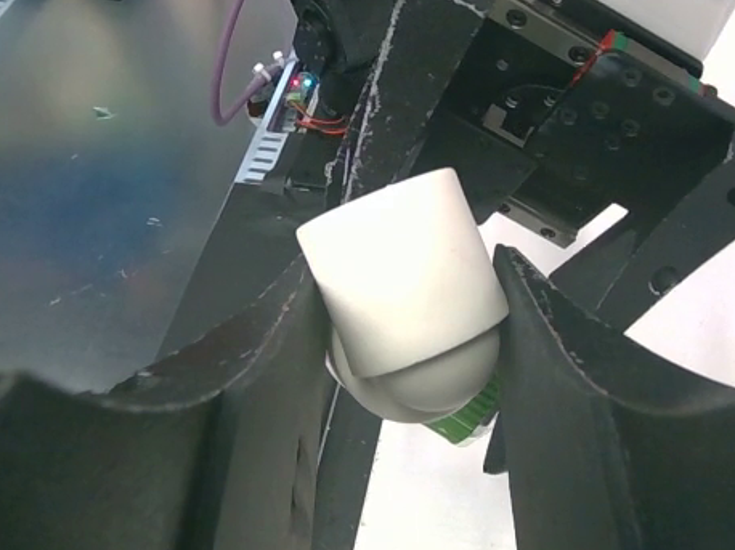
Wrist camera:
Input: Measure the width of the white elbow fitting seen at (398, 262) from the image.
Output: Best guess: 33 millimetres.
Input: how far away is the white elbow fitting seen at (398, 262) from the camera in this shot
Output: Roughly 113 millimetres.
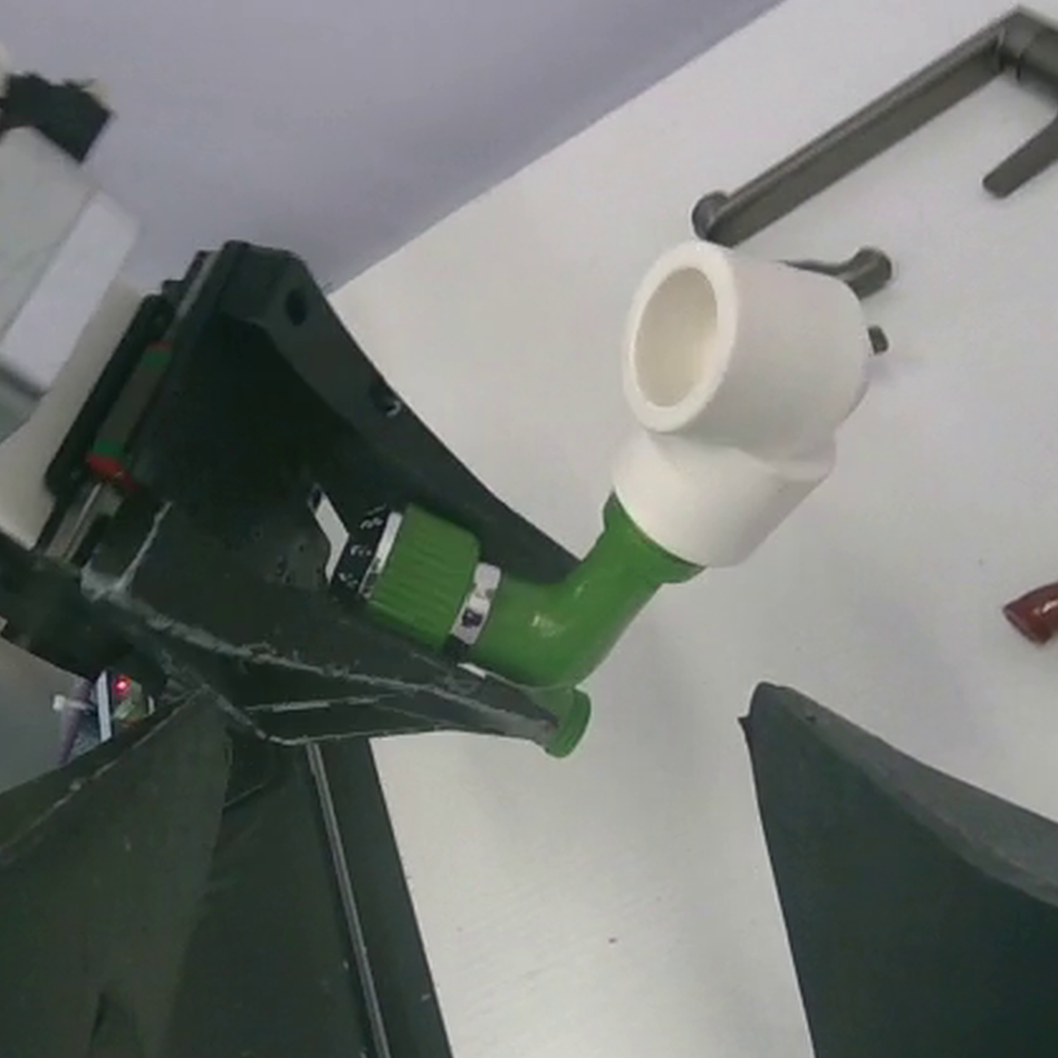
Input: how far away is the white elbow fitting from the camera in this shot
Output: Roughly 160 millimetres.
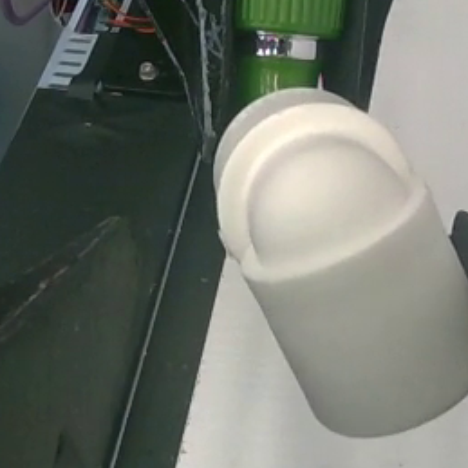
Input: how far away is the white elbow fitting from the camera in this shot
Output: Roughly 105 millimetres.
